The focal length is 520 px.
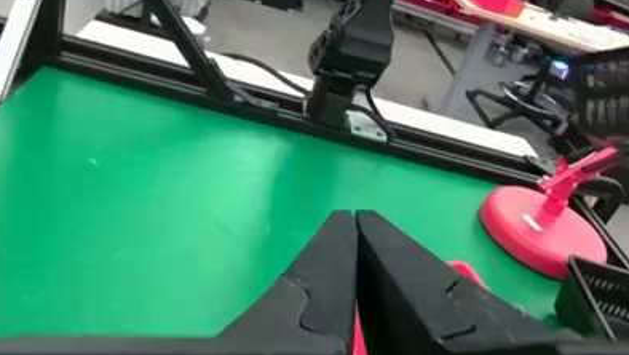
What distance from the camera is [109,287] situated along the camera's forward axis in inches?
14.84

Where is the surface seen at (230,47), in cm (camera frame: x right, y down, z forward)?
(-45.7, -70.9, 276.1)

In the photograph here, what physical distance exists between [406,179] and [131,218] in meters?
0.34

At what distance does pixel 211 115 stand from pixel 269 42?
246.9cm

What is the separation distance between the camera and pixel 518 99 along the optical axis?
3113 millimetres

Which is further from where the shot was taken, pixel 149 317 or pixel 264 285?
pixel 264 285

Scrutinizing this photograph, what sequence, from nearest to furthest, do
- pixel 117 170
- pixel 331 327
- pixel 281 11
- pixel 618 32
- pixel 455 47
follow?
pixel 331 327, pixel 117 170, pixel 618 32, pixel 281 11, pixel 455 47

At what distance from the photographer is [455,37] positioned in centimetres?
416.6

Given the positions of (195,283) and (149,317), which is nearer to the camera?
(149,317)

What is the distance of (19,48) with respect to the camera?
527 millimetres

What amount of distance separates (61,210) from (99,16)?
209.6cm

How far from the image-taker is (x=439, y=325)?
6.2 cm

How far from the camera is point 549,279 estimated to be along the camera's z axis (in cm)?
56.2

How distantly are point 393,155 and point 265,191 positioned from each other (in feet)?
0.70

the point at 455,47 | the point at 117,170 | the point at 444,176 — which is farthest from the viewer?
the point at 455,47

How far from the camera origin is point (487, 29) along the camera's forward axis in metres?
2.46

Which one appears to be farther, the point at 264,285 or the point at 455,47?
the point at 455,47

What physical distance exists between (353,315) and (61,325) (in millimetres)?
334

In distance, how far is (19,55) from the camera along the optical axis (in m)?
0.53

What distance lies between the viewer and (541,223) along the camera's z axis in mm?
599

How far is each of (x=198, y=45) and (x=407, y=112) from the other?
1.127 feet

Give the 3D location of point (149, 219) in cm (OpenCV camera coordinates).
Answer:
(-14.3, 3.6, 44.5)

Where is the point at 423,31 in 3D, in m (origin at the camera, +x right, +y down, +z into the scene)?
(0.879, -1.180, 4.117)
